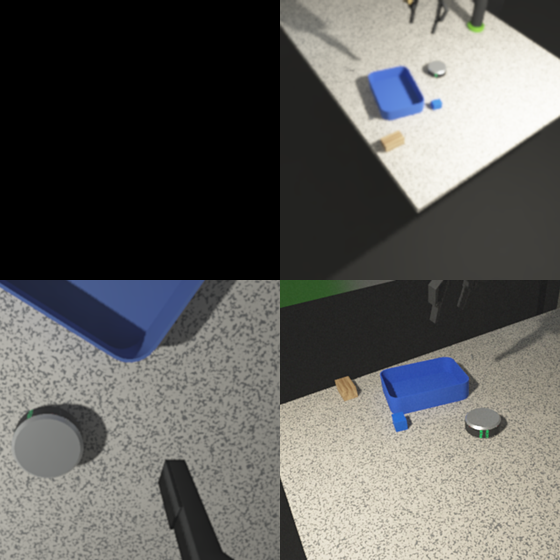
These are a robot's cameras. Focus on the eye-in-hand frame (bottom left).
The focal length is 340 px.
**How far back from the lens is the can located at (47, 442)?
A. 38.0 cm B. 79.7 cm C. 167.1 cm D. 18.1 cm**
A.

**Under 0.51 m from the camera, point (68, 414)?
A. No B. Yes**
B.

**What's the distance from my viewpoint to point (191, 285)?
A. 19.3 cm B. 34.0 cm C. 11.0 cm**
B.

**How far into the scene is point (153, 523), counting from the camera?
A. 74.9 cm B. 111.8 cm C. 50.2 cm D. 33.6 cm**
C.

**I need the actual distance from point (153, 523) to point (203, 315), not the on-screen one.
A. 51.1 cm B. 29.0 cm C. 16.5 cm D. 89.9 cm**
B.

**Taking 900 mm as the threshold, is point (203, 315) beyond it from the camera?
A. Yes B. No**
B.

